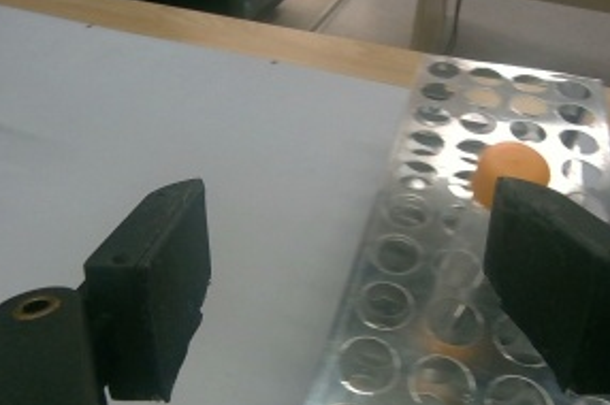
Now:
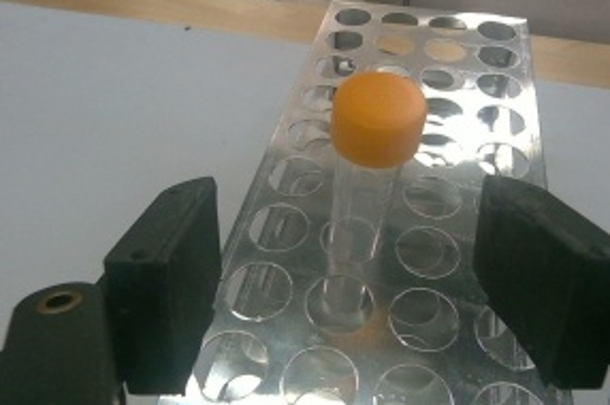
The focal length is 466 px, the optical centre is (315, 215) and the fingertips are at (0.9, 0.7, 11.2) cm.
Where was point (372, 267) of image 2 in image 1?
[477, 293]
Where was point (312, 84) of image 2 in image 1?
[412, 129]
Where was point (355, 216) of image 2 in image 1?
[463, 249]
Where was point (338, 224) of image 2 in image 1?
[451, 256]
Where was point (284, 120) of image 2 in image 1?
[393, 161]
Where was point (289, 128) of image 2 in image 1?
[396, 169]
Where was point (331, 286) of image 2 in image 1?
[443, 306]
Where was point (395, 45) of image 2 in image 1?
[483, 98]
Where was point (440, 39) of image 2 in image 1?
[523, 95]
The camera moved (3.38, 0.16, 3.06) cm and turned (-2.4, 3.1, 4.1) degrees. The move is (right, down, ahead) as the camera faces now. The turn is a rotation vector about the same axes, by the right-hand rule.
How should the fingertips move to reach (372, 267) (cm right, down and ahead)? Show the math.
In image 1: (477, 293)
Lens distortion: small
Without the rotation = (477, 293) rotated by (2.4, -3.1, -4.1) degrees = (453, 261)
Shift in x = 453 − 372 = 81 px
Pixels from centre = 453 − 315 = 138 px
Depth = (focal length × move right − pixels from centre × move ahead) / shift = (466 × 3.38 − 138 × 3.06) / 81 = (1575.08 − 422.28) / 81 = 1152.8 / 81 = 14.2 cm
Right of the camera = (x − centre x) × depth / focal length = (372 − 315) × 14.2 / 466 = 1.7 cm
Down from the camera = (y − centre y) × depth / focal length = (267 − 215) × 14.2 / 466 = 1.6 cm
From the fingertips = (right, down, depth) − fingertips = (1.7, 1.6, 14.2) − (0.9, 0.7, 11.2) = (0.8, 0.9, 3.0) cm
Between the fingers? no
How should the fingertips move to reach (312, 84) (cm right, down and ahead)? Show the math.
In image 1: (412, 129)
Lens distortion: small
Without the rotation = (412, 129) rotated by (2.4, -3.1, -4.1) degrees = (380, 104)
Shift in x = 380 − 312 = 68 px
Pixels from centre = 380 − 315 = 65 px
Depth = (focal length × move right − pixels from centre × move ahead) / shift = (466 × 3.38 − 65 × 3.06) / 68 = (1575.08 − 198.9) / 68 = 1376.18 / 68 = 20.2 cm
Right of the camera = (x − centre x) × depth / focal length = (312 − 315) × 20.2 / 466 = -0.1 cm
Down from the camera = (y − centre y) × depth / focal length = (84 − 215) × 20.2 / 466 = -5.7 cm
From the fingertips = (right, down, depth) − fingertips = (-0.1, -5.7, 20.2) − (0.9, 0.7, 11.2) = (-1.0, -6.4, 9.0) cm
Between the fingers? no
